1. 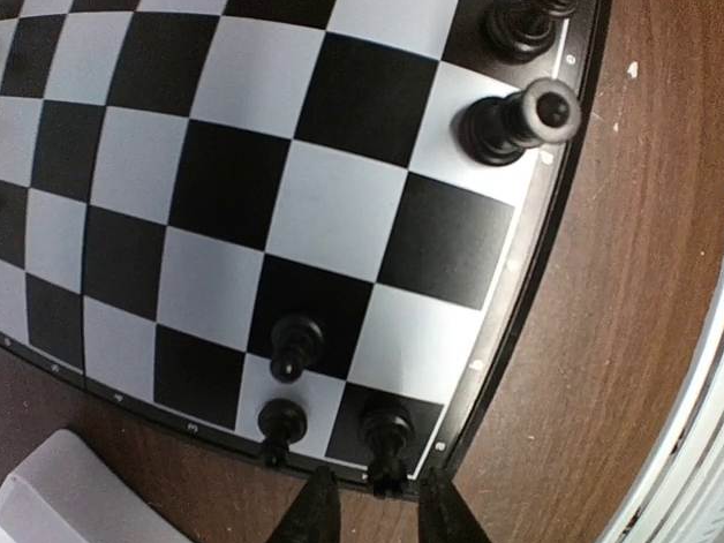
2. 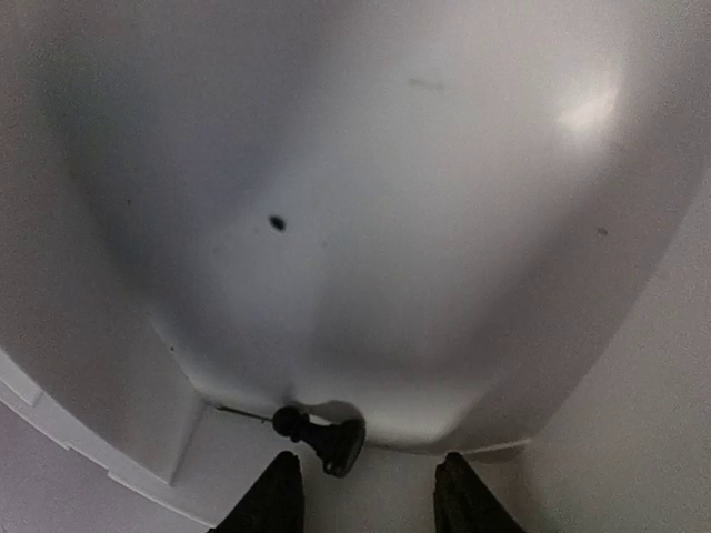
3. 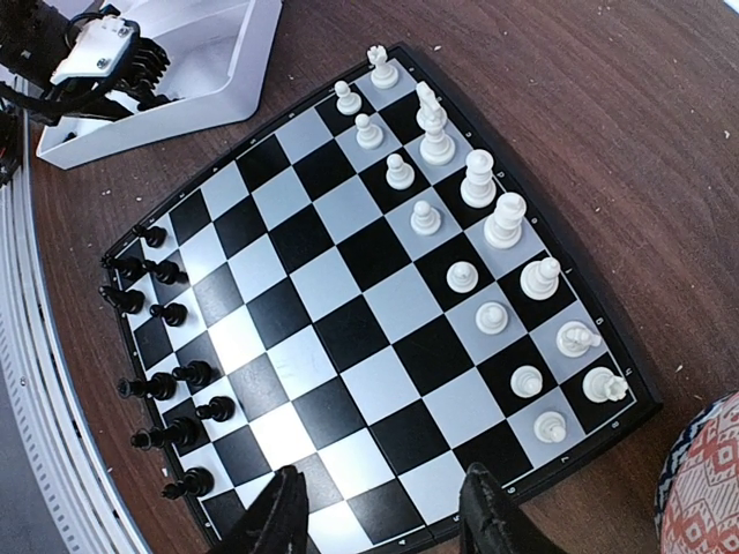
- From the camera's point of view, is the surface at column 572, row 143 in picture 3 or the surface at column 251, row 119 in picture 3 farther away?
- the surface at column 251, row 119 in picture 3
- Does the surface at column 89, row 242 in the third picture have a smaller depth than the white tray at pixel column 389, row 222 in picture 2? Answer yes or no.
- no
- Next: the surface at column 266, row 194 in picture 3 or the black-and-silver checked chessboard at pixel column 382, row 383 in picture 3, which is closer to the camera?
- the black-and-silver checked chessboard at pixel column 382, row 383 in picture 3
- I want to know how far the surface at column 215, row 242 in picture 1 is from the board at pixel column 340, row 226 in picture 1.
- 36 millimetres
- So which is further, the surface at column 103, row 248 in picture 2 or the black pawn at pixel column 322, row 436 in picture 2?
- the black pawn at pixel column 322, row 436 in picture 2
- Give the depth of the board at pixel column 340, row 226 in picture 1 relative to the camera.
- 102 millimetres
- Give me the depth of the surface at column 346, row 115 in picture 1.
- 96 millimetres
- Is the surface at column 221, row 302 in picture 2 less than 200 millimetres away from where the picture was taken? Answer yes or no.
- yes
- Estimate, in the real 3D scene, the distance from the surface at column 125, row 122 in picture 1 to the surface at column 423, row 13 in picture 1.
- 92 millimetres
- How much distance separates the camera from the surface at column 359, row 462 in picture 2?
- 98 millimetres
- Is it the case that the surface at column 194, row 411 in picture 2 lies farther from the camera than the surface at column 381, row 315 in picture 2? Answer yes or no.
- yes
